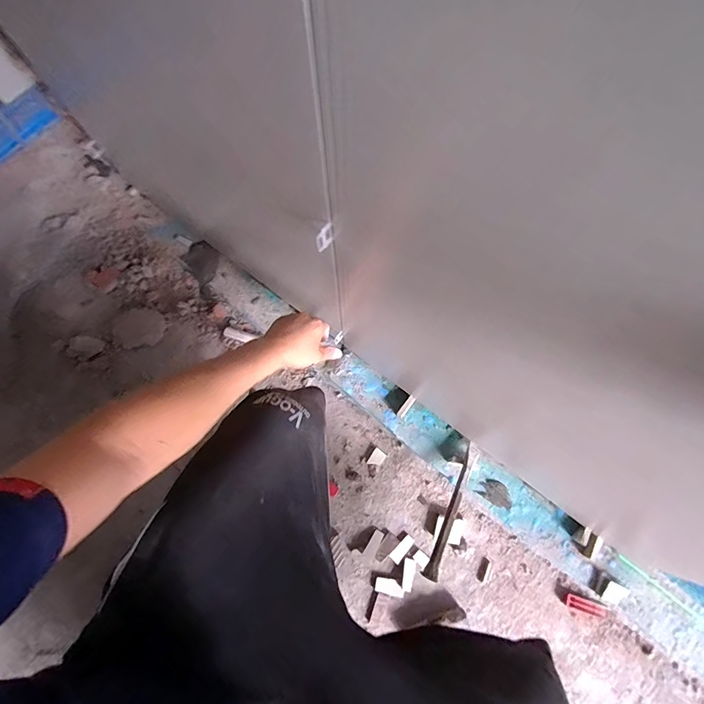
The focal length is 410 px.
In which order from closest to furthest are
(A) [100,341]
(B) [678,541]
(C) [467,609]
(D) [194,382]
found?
1. (D) [194,382]
2. (B) [678,541]
3. (C) [467,609]
4. (A) [100,341]

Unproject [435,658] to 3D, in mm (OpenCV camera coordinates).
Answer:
(99, 365, 485)

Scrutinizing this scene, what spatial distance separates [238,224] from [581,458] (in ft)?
2.516

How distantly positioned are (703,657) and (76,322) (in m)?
1.288

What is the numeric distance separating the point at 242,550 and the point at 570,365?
0.590 metres

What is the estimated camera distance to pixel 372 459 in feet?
2.534

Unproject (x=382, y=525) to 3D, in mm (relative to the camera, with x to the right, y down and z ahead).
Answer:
(56, 315, 741)

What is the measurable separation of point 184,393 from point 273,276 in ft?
1.400

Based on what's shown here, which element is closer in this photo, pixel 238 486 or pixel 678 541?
pixel 238 486

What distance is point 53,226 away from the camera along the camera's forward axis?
0.856 m

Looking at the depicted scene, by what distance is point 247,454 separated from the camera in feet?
1.612

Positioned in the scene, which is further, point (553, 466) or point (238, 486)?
point (553, 466)

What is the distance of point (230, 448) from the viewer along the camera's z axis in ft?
1.650

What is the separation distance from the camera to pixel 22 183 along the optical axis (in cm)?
86.4

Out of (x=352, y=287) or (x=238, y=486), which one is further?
(x=352, y=287)

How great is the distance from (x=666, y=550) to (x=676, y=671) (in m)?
0.241

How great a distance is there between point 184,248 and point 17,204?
35.6cm

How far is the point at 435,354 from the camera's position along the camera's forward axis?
2.482ft

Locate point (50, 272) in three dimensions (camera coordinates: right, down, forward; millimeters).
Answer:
(-632, -166, 854)

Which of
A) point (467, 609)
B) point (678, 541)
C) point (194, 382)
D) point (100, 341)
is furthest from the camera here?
point (100, 341)

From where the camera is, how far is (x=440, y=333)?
749 millimetres

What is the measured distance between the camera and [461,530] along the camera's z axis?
73.1 cm

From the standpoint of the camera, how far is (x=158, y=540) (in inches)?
17.74
